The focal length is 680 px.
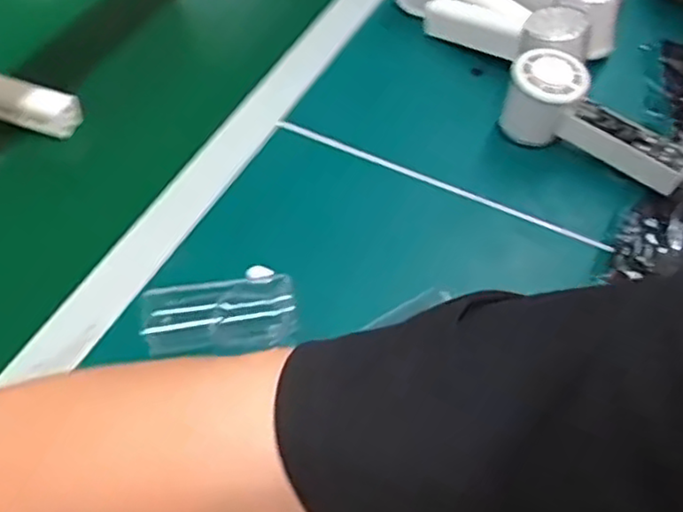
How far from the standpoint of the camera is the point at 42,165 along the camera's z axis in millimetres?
675

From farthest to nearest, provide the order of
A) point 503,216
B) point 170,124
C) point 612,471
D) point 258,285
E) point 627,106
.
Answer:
point 170,124
point 627,106
point 503,216
point 258,285
point 612,471

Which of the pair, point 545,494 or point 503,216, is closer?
point 545,494

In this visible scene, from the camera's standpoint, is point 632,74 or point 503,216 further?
point 632,74

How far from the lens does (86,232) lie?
2.335 feet

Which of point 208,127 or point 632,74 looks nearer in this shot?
point 632,74

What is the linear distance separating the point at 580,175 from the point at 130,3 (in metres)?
1.075

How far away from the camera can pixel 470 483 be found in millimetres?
221

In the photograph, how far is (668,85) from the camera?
2.059ft

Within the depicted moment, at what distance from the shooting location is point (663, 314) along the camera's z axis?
21.3cm

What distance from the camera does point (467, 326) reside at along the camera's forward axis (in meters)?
0.240

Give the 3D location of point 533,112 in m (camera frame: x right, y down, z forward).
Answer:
(0.153, -0.115, 0.548)

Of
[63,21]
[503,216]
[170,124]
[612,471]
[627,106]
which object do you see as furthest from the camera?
[170,124]

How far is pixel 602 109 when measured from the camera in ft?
1.776

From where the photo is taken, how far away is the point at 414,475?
0.225m

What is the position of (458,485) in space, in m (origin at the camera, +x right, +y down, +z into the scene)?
(0.038, 0.075, 0.222)

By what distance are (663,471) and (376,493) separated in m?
0.088

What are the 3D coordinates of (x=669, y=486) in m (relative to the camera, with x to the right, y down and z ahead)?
(0.096, 0.068, 0.203)

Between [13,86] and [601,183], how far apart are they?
1.650 ft

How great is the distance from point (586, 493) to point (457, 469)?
1.55 inches

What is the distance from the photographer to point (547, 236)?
0.527 m

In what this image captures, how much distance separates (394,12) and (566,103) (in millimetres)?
229

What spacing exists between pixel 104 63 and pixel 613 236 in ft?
3.984
